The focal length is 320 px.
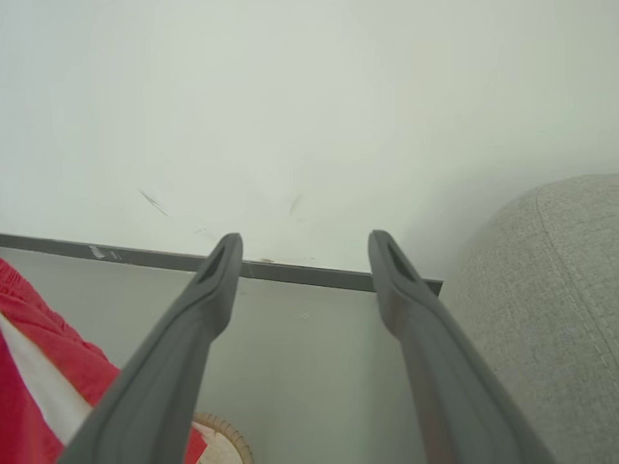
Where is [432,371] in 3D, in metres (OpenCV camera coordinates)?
(0.024, 0.027, 0.062)

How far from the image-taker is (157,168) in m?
0.47

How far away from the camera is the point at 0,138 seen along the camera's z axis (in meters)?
0.49

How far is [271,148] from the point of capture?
41.2 cm

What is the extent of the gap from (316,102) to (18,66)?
0.41m

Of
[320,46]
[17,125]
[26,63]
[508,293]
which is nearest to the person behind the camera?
[508,293]

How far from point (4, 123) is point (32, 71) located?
0.466 ft

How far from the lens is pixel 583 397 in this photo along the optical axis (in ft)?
0.48

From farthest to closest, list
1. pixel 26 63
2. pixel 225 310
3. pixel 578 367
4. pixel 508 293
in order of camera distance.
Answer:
pixel 26 63 → pixel 508 293 → pixel 578 367 → pixel 225 310

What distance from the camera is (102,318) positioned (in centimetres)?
55.7

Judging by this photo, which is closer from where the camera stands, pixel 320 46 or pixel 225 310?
pixel 225 310

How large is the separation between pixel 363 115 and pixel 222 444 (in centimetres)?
36.4

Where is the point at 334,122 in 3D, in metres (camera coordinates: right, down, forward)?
(0.030, -0.127, 0.372)

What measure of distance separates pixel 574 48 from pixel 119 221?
67.0 centimetres

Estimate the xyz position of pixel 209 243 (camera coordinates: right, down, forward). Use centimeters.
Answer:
(-17.8, 2.2, 56.9)

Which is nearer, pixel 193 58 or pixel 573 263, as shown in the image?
pixel 573 263

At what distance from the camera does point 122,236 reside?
0.60 m

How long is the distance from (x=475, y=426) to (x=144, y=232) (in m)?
0.63

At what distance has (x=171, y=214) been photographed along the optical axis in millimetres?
537

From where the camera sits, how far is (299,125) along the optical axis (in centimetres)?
38.3

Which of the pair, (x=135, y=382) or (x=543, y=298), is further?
(x=543, y=298)

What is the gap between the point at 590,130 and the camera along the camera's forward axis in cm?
32.8

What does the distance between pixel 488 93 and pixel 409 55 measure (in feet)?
0.29
